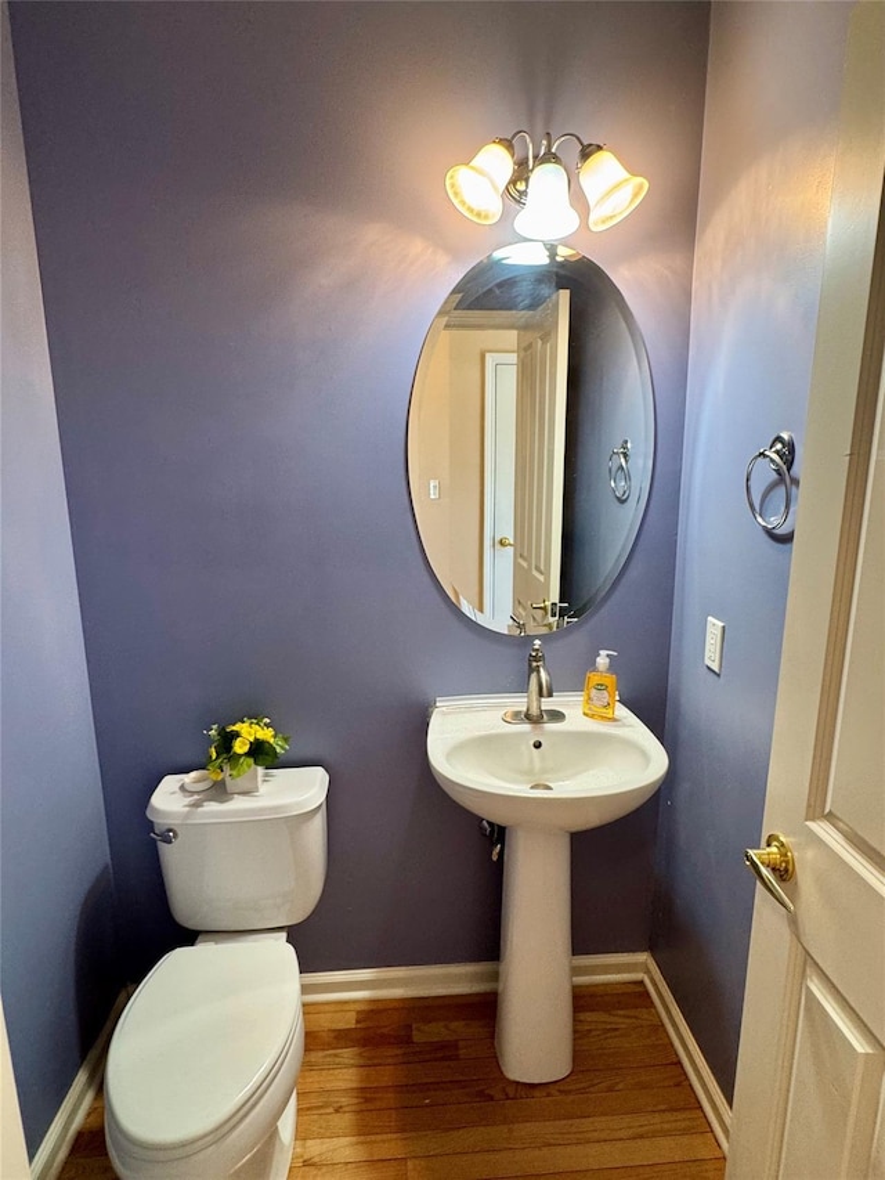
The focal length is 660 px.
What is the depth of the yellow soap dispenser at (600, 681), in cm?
155.6
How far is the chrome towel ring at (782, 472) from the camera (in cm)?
114.5
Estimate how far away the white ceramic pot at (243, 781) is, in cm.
150.5
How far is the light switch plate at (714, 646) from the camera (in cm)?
141.2
